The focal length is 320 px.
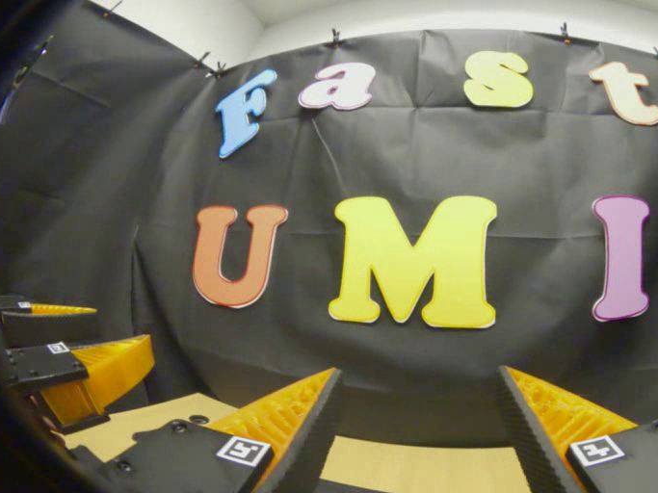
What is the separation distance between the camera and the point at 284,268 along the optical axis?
732mm

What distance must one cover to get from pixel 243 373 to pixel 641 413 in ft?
3.41

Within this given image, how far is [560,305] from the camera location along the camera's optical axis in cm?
47.0

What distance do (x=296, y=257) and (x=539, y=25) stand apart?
1.30 m

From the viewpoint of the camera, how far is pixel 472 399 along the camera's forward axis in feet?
1.70

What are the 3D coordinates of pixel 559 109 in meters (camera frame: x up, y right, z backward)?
(0.428, 0.572, -0.572)

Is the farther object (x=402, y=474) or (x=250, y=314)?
(x=250, y=314)

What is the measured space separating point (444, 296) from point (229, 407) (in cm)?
72.3

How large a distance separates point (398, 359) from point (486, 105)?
735 millimetres

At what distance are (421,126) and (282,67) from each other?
0.59 m

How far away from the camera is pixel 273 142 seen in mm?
830

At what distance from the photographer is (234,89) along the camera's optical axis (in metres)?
0.94

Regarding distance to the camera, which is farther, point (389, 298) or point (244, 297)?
point (244, 297)

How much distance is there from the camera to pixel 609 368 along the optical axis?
1.364 feet

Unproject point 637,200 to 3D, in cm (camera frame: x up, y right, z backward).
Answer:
(12.4, 66.7, -42.3)

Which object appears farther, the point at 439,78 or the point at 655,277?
the point at 439,78

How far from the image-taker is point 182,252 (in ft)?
2.81

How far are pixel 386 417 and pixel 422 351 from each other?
20.7 cm

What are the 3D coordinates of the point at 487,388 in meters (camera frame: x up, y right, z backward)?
(-0.335, 0.300, -0.506)

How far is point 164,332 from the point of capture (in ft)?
2.66

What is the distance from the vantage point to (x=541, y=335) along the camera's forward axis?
476 mm
